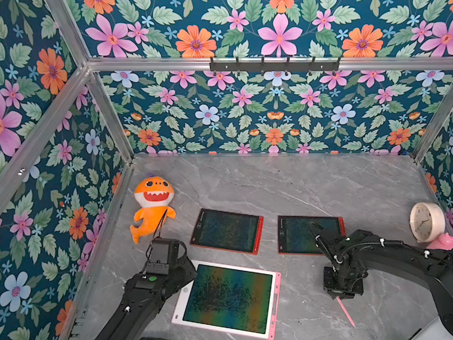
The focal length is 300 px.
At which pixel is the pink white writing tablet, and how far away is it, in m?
(243, 300), 0.866 m
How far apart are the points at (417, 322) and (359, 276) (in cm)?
21.4
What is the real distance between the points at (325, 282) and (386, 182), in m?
0.53
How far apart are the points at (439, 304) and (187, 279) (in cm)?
56.3
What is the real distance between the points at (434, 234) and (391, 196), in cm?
22.8
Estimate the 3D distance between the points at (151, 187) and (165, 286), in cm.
46.7
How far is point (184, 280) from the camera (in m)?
0.78
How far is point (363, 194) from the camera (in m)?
1.11
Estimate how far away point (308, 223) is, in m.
1.03
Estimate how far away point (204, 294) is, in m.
0.88
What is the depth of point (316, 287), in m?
0.90
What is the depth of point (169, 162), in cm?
121.2
